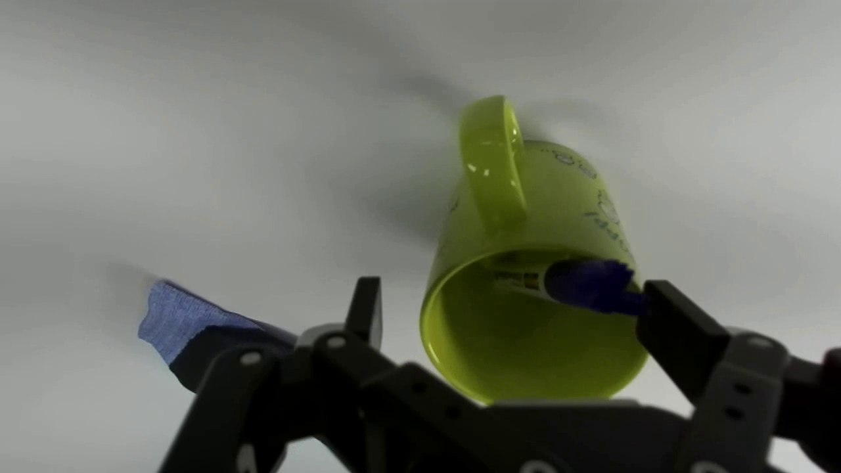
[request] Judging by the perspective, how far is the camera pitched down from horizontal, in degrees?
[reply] 55 degrees
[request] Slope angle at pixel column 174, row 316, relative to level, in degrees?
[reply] 7 degrees
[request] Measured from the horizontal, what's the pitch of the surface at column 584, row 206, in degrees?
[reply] 87 degrees
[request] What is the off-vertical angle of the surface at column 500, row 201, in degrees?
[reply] 89 degrees
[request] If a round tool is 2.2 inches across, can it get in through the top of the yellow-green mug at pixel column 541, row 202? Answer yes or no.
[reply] Yes
